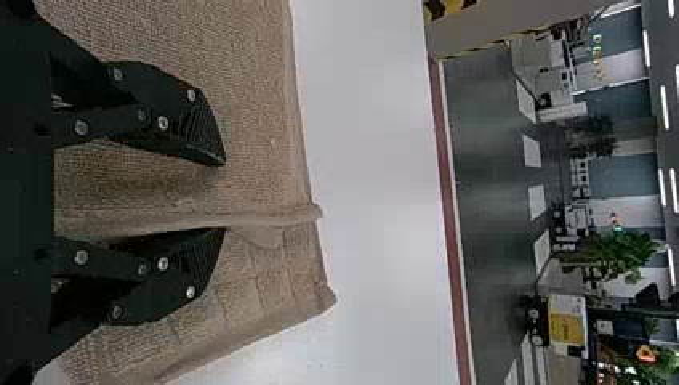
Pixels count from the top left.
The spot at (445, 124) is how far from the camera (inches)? 118.9
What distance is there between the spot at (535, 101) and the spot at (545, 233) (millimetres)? 3034
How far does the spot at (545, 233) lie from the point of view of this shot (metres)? 6.860
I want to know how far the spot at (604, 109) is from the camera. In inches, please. 436.3
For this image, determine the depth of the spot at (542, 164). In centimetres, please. 731.4
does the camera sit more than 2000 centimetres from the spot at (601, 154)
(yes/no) no
